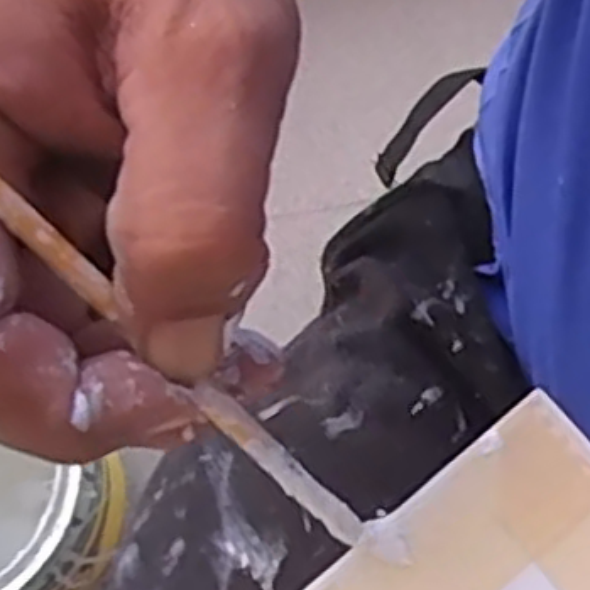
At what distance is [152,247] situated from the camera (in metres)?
0.15

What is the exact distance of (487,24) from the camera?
0.85 metres

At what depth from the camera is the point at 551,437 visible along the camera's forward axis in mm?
214

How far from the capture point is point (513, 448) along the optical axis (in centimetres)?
21.4

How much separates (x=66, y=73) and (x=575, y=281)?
7.37 inches

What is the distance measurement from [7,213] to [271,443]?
6.8cm

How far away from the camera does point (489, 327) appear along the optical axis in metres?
0.34

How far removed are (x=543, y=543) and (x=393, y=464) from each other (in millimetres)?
113

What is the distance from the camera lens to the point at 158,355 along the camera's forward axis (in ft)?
0.56

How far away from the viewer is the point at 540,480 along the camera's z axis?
213 millimetres

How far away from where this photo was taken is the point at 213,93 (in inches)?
6.20

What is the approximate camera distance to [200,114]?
156 millimetres

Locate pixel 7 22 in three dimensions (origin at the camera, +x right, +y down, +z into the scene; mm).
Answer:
(-47, -44, 159)

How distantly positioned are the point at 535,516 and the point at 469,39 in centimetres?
69.9

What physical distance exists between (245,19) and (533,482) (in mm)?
114

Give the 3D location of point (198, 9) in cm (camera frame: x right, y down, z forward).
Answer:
(-1.6, -4.7, 16.1)

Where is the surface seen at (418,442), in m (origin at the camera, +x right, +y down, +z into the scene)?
(0.040, 0.047, 0.326)
